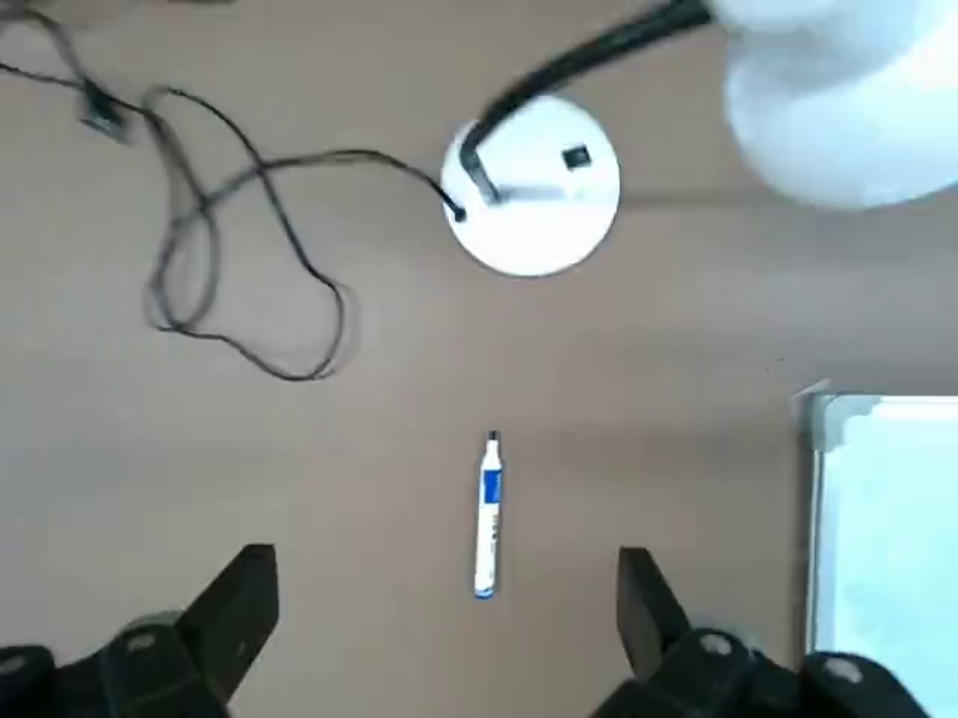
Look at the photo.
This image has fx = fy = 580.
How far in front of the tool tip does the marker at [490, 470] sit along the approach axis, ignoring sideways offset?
308 millimetres
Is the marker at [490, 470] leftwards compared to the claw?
no
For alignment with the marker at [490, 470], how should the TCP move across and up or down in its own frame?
10 millimetres right; 72 millimetres down
